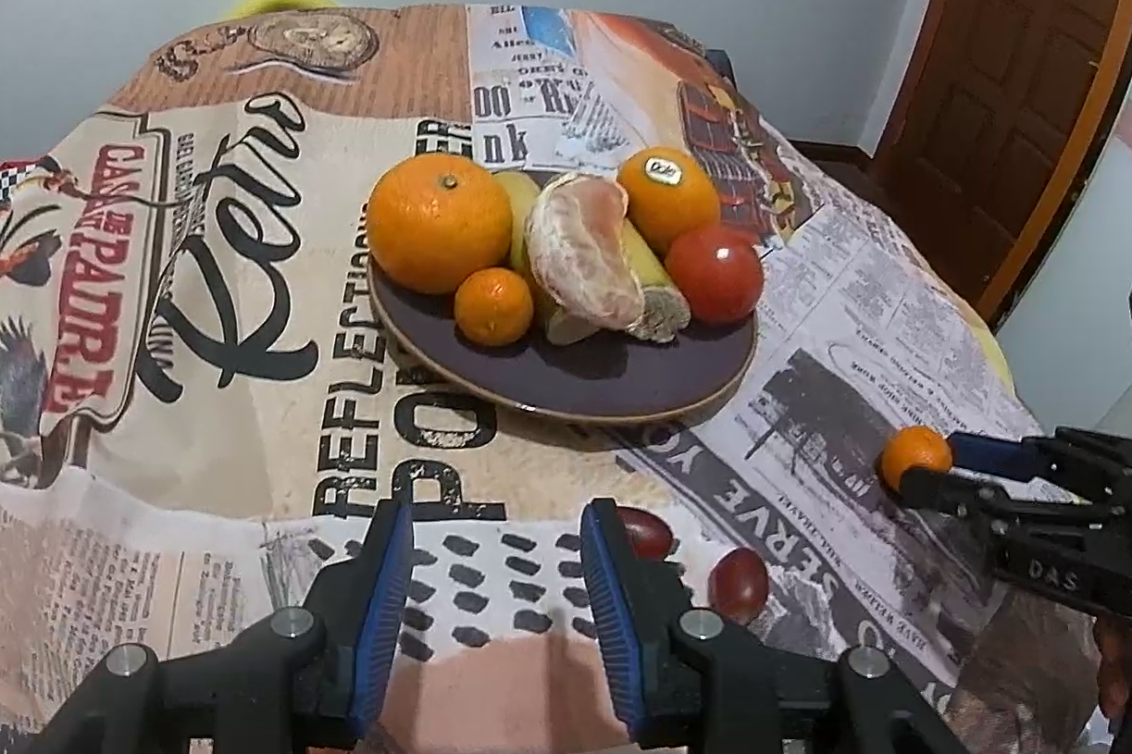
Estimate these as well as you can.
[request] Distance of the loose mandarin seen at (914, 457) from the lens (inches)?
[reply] 8.1 inches.
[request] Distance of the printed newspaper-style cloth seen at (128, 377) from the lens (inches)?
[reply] 8.6 inches.
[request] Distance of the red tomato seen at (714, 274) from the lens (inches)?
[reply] 9.8 inches.
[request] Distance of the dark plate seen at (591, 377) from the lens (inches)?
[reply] 9.8 inches.
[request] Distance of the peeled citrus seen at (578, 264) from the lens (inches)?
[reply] 8.5 inches.
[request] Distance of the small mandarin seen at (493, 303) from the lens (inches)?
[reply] 9.2 inches.
